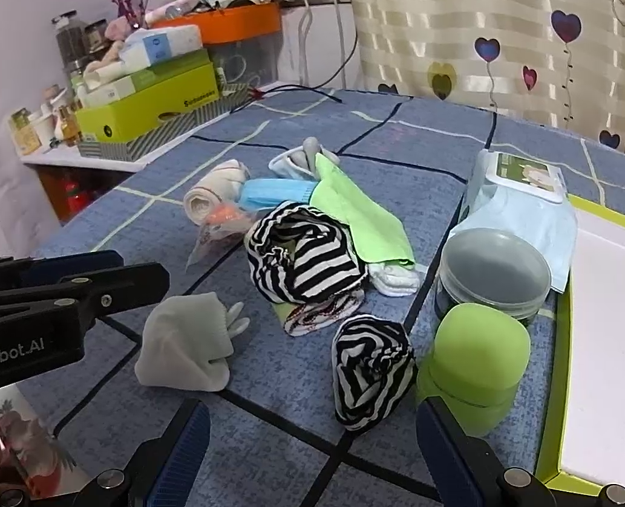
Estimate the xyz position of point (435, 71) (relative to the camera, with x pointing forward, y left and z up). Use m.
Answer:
(0.628, -0.232, 0.358)

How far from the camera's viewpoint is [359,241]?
0.253 m

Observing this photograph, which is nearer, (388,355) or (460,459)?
(460,459)

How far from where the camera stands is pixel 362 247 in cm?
25.0

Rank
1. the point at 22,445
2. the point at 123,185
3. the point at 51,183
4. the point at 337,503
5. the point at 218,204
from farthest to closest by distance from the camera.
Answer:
the point at 51,183 → the point at 123,185 → the point at 218,204 → the point at 22,445 → the point at 337,503

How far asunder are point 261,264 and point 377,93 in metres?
0.565

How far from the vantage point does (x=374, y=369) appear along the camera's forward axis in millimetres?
191

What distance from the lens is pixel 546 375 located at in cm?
19.9

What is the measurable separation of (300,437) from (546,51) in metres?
0.754

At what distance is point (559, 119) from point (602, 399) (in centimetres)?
64.2

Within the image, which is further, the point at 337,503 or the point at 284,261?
the point at 284,261

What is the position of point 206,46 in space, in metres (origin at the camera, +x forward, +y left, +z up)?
(0.705, 0.226, 0.463)

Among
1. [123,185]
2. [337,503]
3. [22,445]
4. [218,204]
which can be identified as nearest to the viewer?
[337,503]

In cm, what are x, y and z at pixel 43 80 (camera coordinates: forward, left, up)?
(84.1, 81.6, 57.7)

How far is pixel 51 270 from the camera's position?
5.99 inches

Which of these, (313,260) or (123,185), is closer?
(313,260)

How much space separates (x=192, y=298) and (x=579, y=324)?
276 millimetres

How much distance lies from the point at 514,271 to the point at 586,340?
0.096 m

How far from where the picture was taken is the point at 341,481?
16.6cm

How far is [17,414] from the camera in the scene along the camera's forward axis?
0.668ft

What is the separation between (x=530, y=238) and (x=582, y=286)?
0.084 meters

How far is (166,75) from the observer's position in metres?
0.621

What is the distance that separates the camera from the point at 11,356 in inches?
2.96
